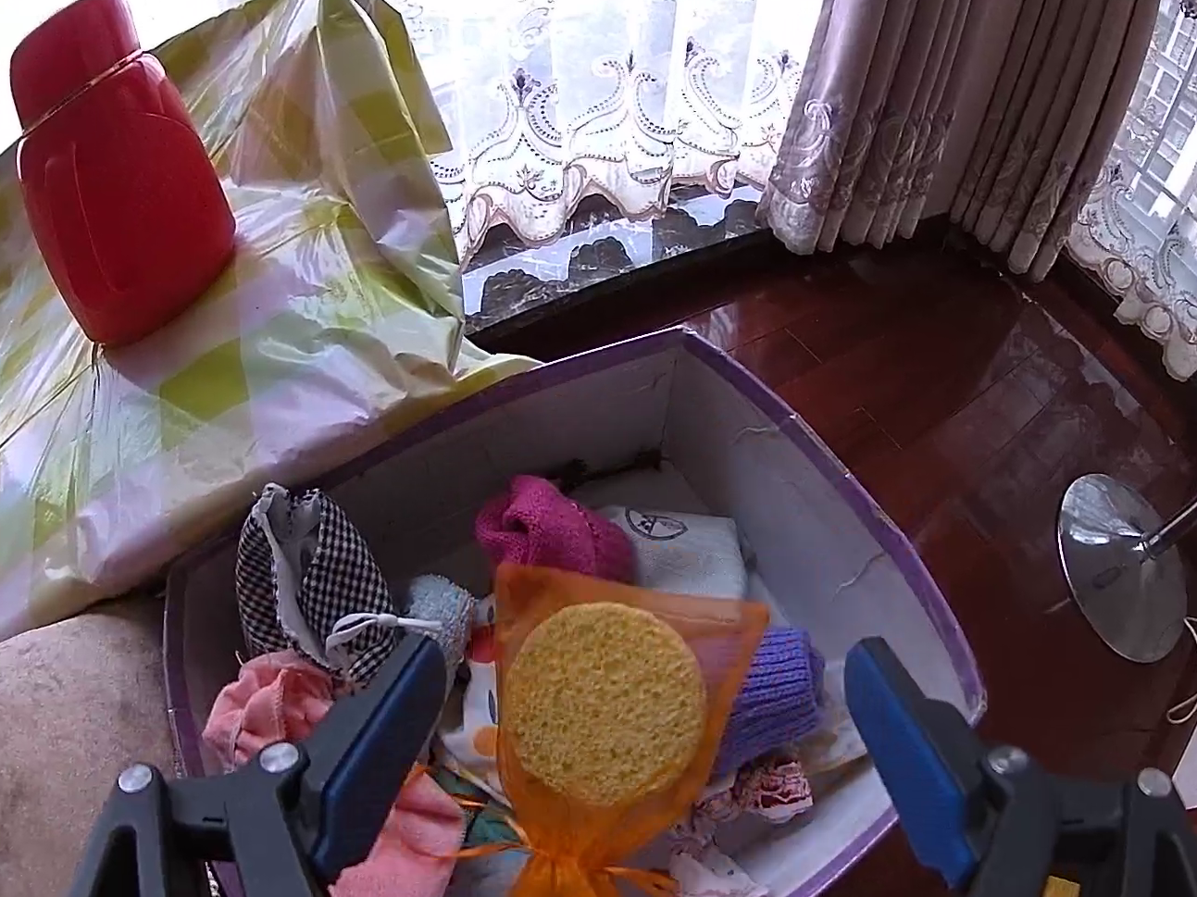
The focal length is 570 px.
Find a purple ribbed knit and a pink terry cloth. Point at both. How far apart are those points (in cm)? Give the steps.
Purple ribbed knit: at (774, 712), depth ≈ 22.7 cm
Pink terry cloth: at (532, 524), depth ≈ 23.0 cm
Gap in the image plane ≈ 12.9 cm
Depth gap = 23.0 - 22.7 = 0.3 cm
Straight-line distance = √(gap in the image plane² + depth gap²) = √(12.9² + 0.3²) = 12.9 cm
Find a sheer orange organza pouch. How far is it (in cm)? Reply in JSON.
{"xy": [563, 870], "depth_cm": 17.2}
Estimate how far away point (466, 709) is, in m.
0.224
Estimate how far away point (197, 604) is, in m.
0.210
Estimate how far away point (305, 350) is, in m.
0.235
